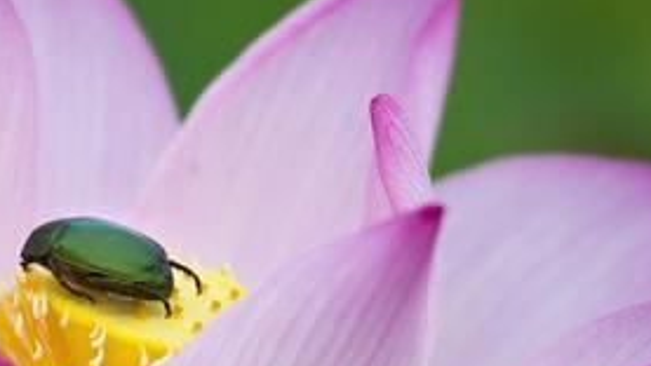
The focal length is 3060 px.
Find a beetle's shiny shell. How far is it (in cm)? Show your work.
Position in the image: (99, 256)
Opposite edges: (27, 238), (170, 275)
Size in pixels = sqrt((170 - 27)^2 + (275 - 238)^2) = 148 px
True size ≈ 2.1 cm
Depth = focal length * true size / size in pixels = 3060 * 2.1 / 148 = 43.4 cm
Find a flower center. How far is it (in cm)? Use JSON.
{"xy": [95, 329], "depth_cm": 45.5}
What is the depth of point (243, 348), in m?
0.39
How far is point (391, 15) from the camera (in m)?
0.49
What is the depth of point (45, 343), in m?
0.46
